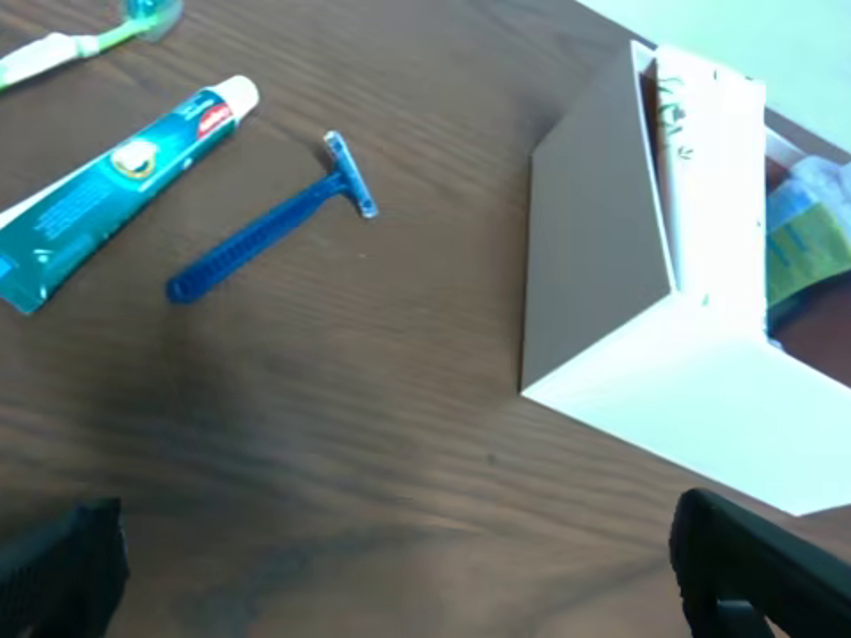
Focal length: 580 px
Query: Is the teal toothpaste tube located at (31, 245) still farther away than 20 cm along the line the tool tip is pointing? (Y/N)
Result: N
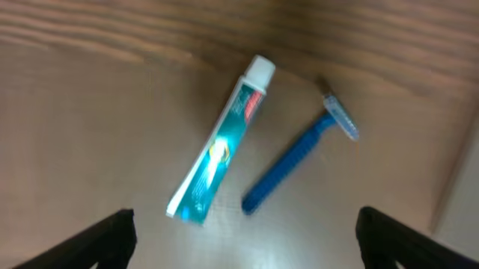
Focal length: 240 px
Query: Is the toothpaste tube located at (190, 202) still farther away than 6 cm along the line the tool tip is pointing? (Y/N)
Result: Y
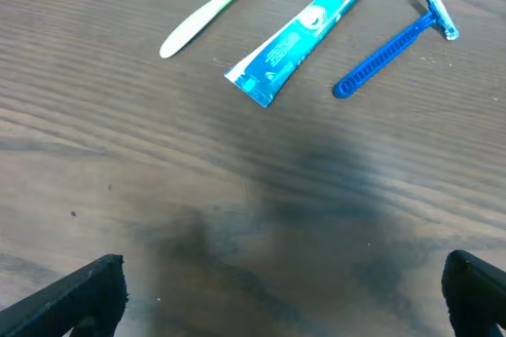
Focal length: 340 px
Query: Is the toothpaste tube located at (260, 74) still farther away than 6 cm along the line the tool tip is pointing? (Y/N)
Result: Y
